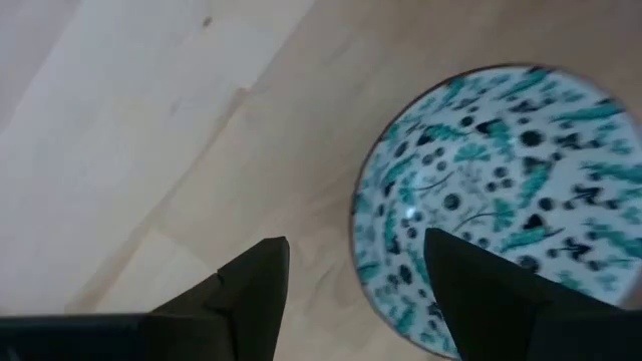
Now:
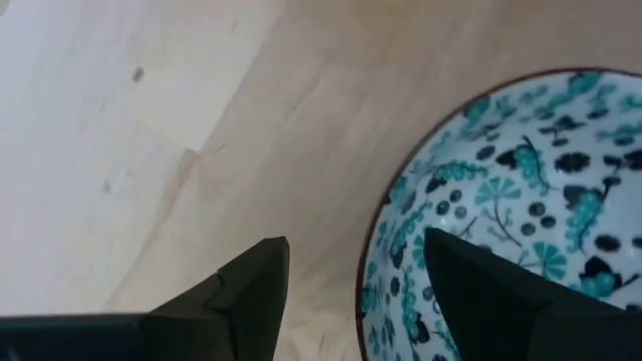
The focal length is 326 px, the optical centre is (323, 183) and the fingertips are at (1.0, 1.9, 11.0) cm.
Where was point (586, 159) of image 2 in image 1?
[541, 137]
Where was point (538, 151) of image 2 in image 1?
[506, 126]
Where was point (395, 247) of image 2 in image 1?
[386, 181]
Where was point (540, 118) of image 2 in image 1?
[507, 100]
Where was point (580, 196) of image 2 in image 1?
[533, 165]
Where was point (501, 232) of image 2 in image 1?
[470, 186]
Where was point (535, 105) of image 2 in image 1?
[501, 89]
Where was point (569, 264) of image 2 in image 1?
[517, 217]
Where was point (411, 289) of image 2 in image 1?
[393, 216]
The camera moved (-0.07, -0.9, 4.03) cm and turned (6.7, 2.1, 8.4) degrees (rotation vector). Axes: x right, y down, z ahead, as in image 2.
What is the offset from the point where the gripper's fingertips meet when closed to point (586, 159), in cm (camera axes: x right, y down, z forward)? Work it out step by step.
Same point in image 1: (541, 137)
Lens distortion: small
Corrected for the turn = (541, 137) rotated by (-6.7, -2.1, -8.4) degrees = (515, 147)
Shift in x = 515 − 586 = -71 px
Pixels from centre = 515 − 323 = 192 px
Depth = (focal length × move right − pixels from centre × move ahead) ÷ shift = (326 × (-0.07) − 192 × 4.03) ÷ (-71) = (-22.82 − 773.76) ÷ (-71) = -796.58 ÷ (-71) = 11.2 cm
Right of the camera ≈ 9.2 cm
Down from the camera ≈ -0.8 cm
From the fingertips = (right, down, depth) − fingertips = (9.2, -0.8, 11.2) − (1.0, 1.9, 11.0) = (8.2, -2.7, 0.2) cm
Is that point where the fingertips would close? no
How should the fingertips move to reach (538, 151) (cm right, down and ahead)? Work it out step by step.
Same point in image 1: (506, 126)
Lens distortion: small
Corrected for the turn = (506, 126) rotated by (-6.7, -2.1, -8.4) degrees = (480, 141)
Shift in x = 480 − 538 = -58 px
Pixels from centre = 480 − 323 = 157 px
Depth = (focal length × move right − pixels from centre × move ahead) ÷ shift = (326 × (-0.07) − 157 × 4.03) ÷ (-58) = (-22.82 − 632.71) ÷ (-58) = -655.53 ÷ (-58) = 11.3 cm
Right of the camera = (x − centre x) × depth ÷ focal length = (538 − 323) × 11.3 ÷ 326 = 7.5 cm
Down from the camera = (y − centre y) × depth ÷ focal length = (151 − 183) × 11.3 ÷ 326 = -1.1 cm
From the fingertips = (right, down, depth) − fingertips = (7.5, -1.1, 11.3) − (1.0, 1.9, 11.0) = (6.5, -3.0, 0.3) cm
Is that point where the fingertips would close? no
